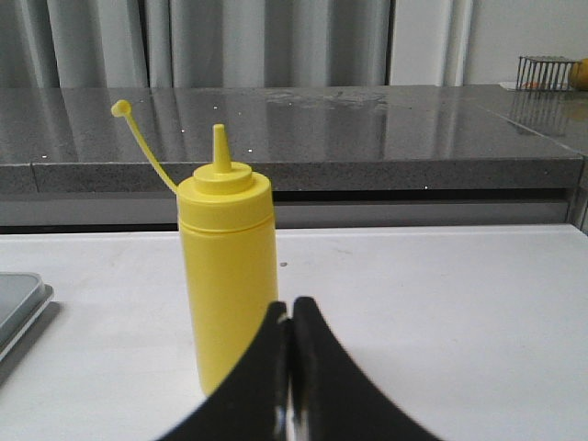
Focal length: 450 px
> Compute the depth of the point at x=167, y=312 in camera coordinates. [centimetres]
Approximately 44.2 cm.
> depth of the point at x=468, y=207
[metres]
It's 0.601 m away.
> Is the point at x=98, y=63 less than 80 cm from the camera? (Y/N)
N
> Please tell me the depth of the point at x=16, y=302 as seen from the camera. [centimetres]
39.5 cm from the camera.
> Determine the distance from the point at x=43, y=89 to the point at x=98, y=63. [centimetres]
roughly 14.6 cm
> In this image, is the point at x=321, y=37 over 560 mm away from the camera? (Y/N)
Y
